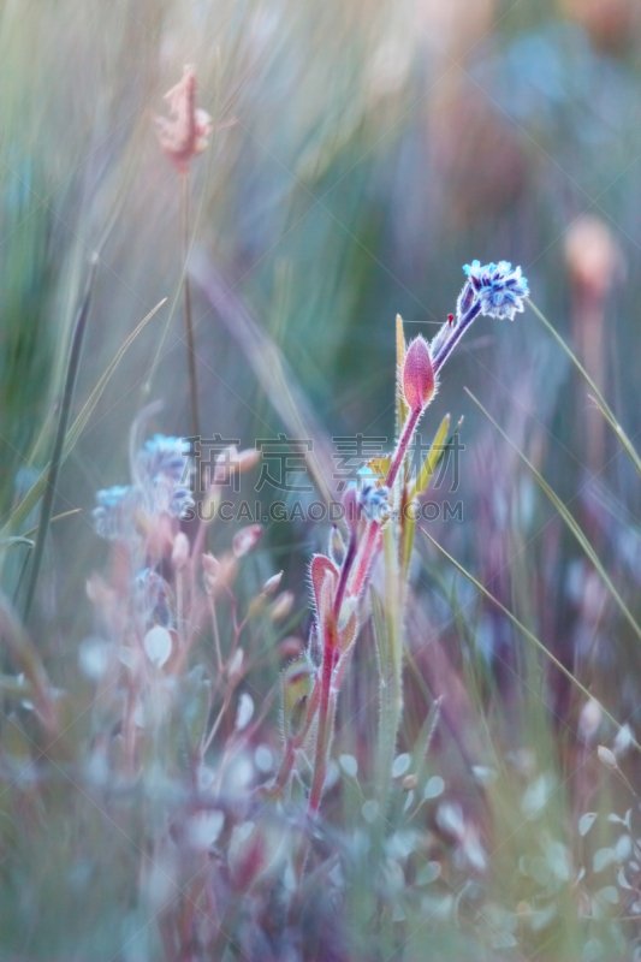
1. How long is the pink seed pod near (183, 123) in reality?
About 1.5 centimeters
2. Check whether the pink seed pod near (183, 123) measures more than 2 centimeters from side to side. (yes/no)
No
